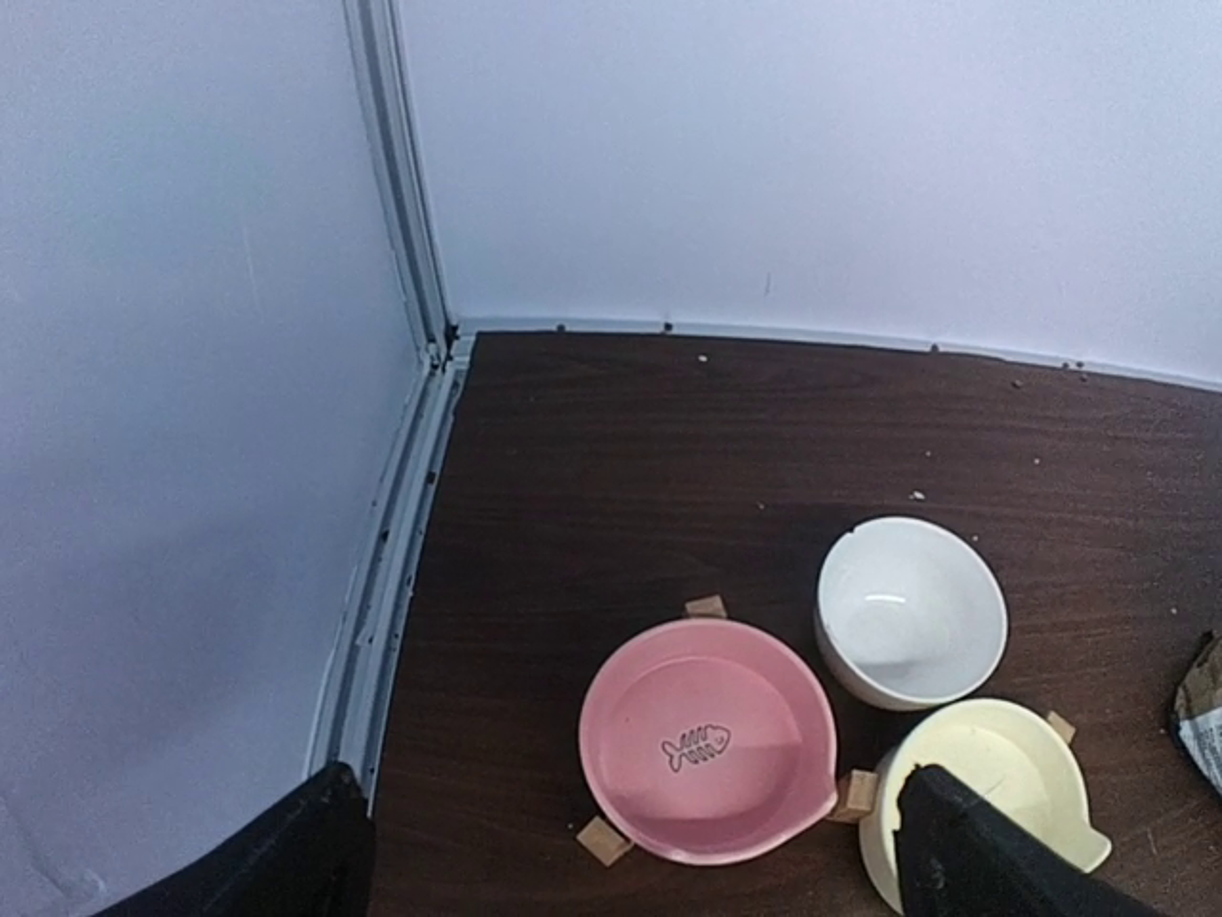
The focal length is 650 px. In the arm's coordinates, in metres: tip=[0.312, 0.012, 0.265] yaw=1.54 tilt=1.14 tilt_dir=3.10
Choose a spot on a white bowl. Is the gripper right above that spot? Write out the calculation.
White bowl: at (909, 616)
Where the gripper would land: (624, 901)
Offset right in the image ≈ 0.174 m
Offset up in the image ≈ 0.154 m
Image right, in the arm's axes = (cos(yaw), sin(yaw)) = (cos(1.54), sin(1.54)) = (0.031, 1.000)
Image up, in the arm's axes = (-sin(yaw), cos(yaw)) = (-1.000, 0.031)
Move = offset right · image right + offset up · image up = 0.174 · (0.031, 1.000) + 0.154 · (-1.000, 0.031) = (-0.149, 0.179) m
Target = tip + move = (0.312, 0.012) + (-0.149, 0.179) = (0.163, 0.191) m
Length of the move = √((-0.149)² + 0.179²) = 0.233 m
Lined up (within 0.02 m)? 0.233 ≥ 0.02, so no
